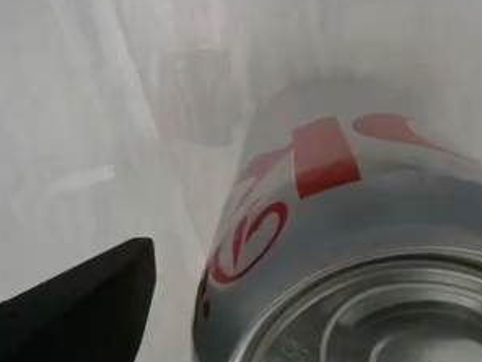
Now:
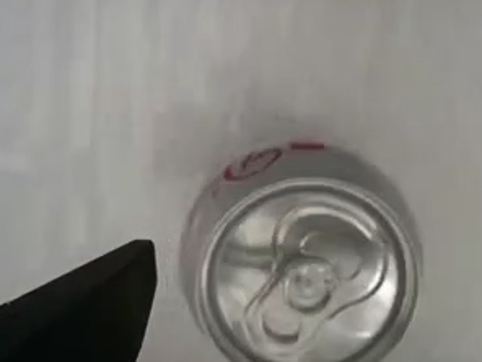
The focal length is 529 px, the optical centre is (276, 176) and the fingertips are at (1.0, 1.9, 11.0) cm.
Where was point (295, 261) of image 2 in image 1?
out of view
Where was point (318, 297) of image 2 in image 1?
out of view
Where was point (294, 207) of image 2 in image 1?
[340, 304]
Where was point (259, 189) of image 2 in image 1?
[266, 310]
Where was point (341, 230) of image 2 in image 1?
[440, 313]
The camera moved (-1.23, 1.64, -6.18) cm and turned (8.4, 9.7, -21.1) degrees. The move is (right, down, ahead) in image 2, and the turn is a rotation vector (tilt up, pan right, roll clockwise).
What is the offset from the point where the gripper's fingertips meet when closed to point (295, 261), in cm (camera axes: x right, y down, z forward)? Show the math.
Match in image 1: out of view, so can't triangulate
Depth ≈ 12.8 cm
Right of the camera = (x - centre x) * depth / focal length = (295 - 276) * 12.8 / 529 = 0.5 cm
Down from the camera = (y - centre y) * depth / focal length = (261 - 176) * 12.8 / 529 = 2.1 cm
From the fingertips = (right, down, depth) - fingertips = (0.5, 2.1, 12.8) - (1.0, 1.9, 11.0) = (-0.5, 0.2, 1.8) cm
Would closing now pinch that exact spot? no
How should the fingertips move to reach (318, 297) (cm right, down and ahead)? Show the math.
Match in image 1: out of view, so can't triangulate
Depth ≈ 12.9 cm
Right of the camera = (x - centre x) * depth / focal length = (318 - 276) * 12.9 / 529 = 1.0 cm
Down from the camera = (y - centre y) * depth / focal length = (297 - 176) * 12.9 / 529 = 3.0 cm
From the fingertips = (right, down, depth) - fingertips = (1.0, 3.0, 12.9) - (1.0, 1.9, 11.0) = (0.0, 1.1, 1.9) cm
Would closing now pinch that exact spot? maybe
